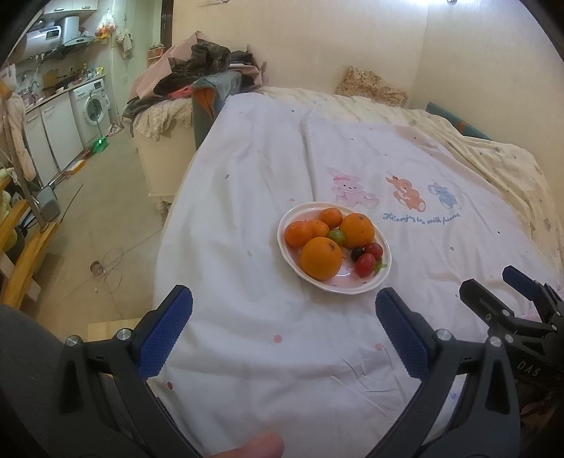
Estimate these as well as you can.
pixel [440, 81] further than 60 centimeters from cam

yes

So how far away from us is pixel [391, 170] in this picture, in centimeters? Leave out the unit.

58.5

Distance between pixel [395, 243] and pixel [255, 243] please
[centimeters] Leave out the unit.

26.4

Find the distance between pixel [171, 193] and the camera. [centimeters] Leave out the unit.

96.0

